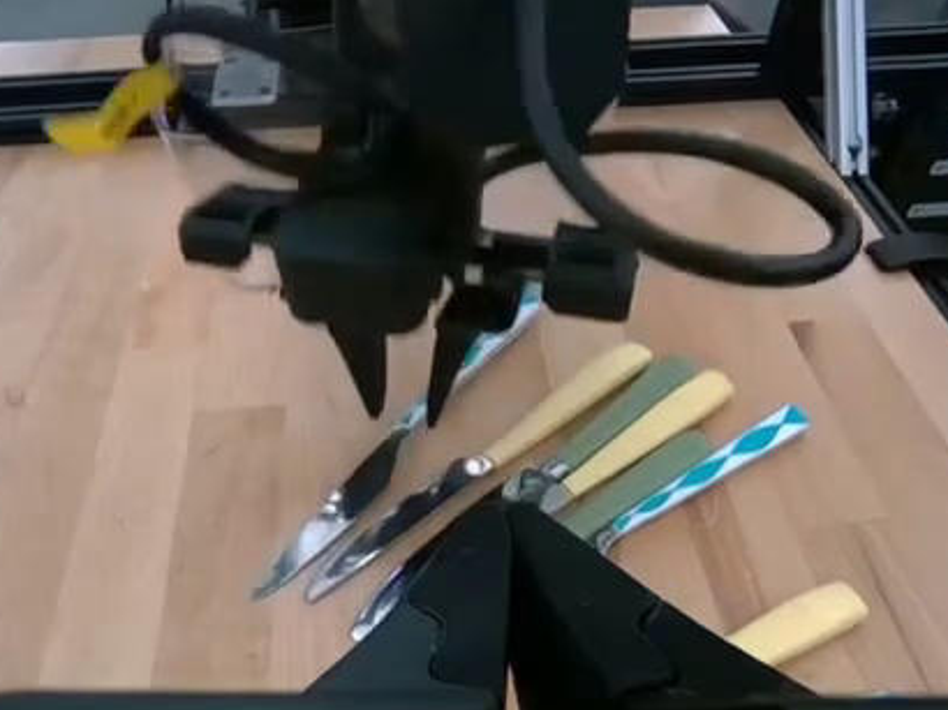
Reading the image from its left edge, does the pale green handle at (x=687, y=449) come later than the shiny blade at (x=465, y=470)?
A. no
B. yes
B
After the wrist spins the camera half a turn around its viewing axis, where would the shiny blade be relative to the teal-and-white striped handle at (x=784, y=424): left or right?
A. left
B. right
B
